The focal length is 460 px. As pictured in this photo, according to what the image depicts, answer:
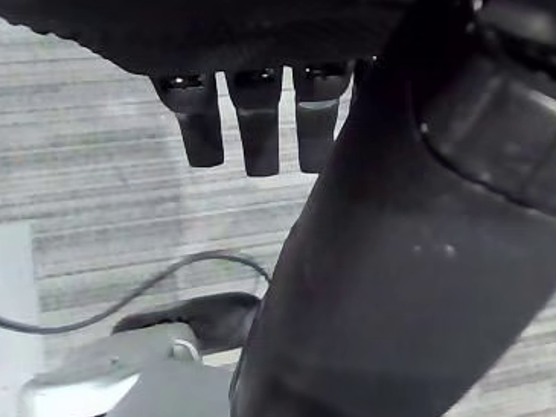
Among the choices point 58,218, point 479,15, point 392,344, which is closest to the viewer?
point 479,15

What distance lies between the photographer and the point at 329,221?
0.068m

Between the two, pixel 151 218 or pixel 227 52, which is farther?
pixel 151 218

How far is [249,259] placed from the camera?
0.636m

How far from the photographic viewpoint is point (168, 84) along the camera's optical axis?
4.82 inches

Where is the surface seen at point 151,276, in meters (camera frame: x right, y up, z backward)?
(-0.166, -0.089, -0.619)

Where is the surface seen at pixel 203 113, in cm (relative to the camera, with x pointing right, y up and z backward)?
(-2.4, 3.0, -14.7)

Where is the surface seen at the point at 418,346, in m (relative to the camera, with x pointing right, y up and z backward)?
(0.020, -0.020, -0.067)

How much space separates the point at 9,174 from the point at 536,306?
67.9 cm

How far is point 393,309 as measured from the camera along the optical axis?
0.214 feet

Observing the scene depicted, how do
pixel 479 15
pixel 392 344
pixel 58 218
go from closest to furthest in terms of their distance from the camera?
pixel 479 15, pixel 392 344, pixel 58 218

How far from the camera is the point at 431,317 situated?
0.208ft

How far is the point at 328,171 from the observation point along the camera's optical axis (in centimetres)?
7.0

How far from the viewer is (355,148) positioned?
2.44 inches

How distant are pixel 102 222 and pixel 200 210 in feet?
0.410

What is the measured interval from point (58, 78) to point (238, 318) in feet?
1.329

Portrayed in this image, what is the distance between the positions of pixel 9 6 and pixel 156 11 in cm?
1.8

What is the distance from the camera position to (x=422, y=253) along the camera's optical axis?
59 mm

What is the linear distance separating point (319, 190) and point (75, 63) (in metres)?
0.655

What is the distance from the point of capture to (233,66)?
0.086 m

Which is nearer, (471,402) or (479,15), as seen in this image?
(479,15)

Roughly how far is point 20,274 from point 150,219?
16.9cm
